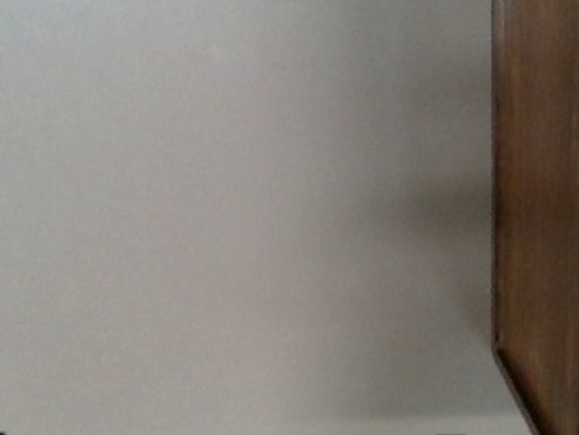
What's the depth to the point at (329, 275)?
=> 629 mm
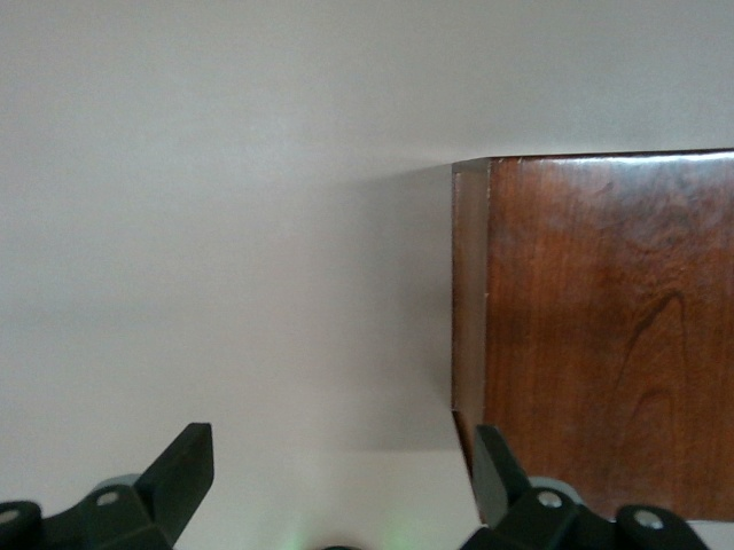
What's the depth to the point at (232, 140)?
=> 563 mm
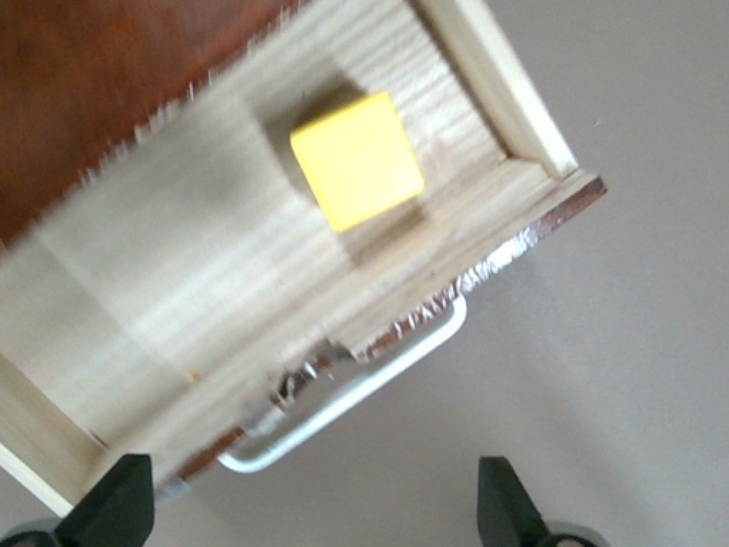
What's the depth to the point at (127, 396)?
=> 322 mm
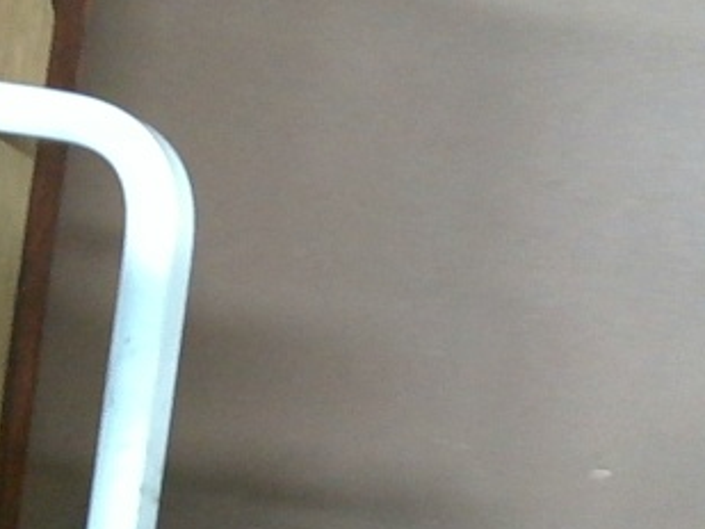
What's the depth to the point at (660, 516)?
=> 266 mm
